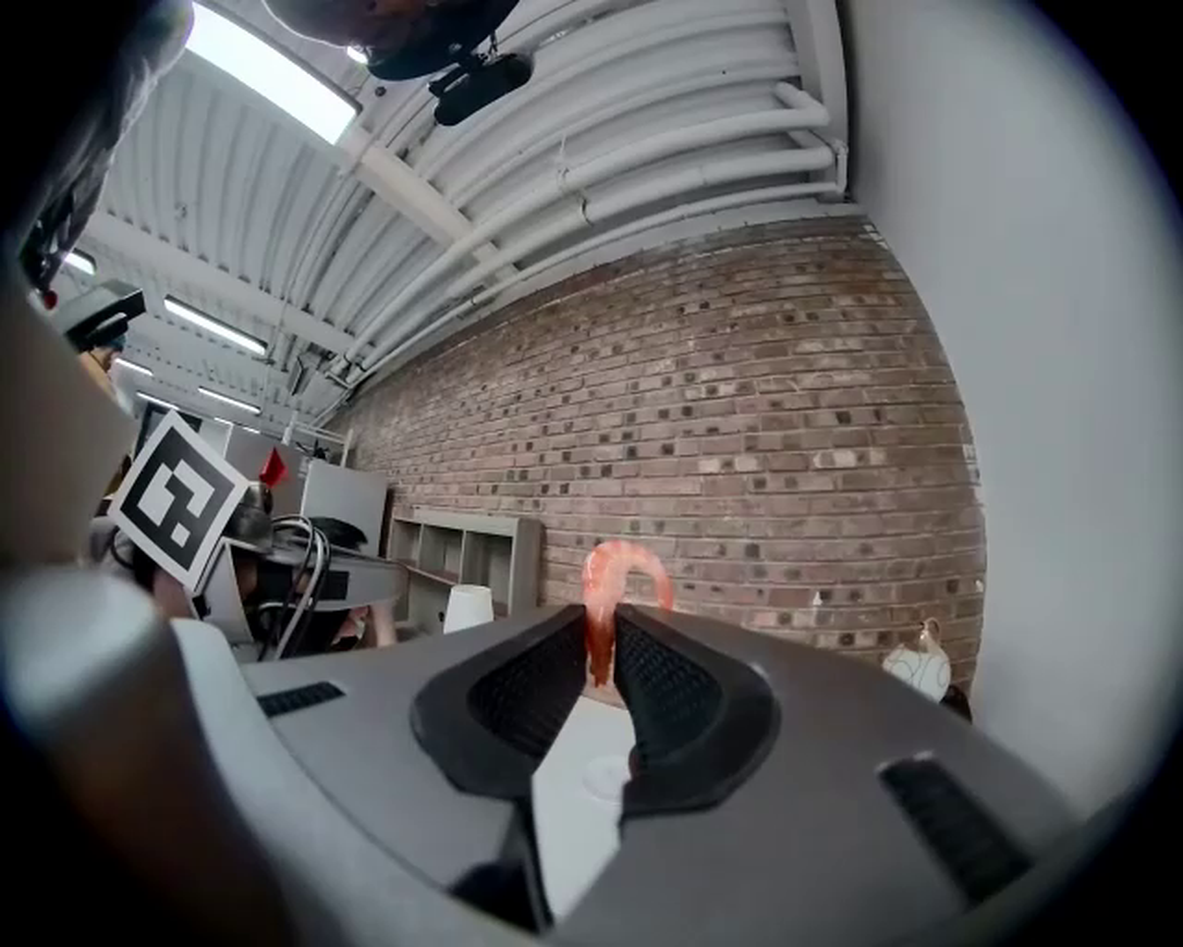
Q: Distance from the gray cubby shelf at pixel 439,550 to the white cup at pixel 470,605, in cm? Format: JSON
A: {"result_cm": 58.4}
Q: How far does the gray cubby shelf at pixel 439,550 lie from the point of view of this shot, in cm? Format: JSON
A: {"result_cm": 113.4}
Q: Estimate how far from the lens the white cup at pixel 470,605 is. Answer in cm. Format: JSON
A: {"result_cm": 67.8}
